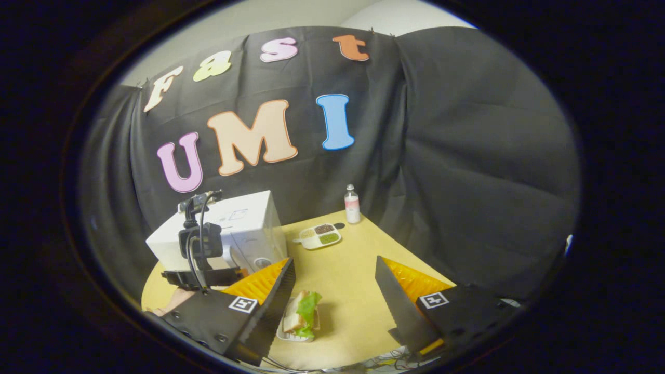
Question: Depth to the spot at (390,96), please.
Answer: Around 27.0 inches.

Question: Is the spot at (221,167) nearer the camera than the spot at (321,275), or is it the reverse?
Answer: It looks like the spot at (321,275) is nearer.

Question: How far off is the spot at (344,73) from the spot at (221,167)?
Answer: approx 29.8 inches

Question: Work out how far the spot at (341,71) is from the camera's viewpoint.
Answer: I'd say 23.8 inches.

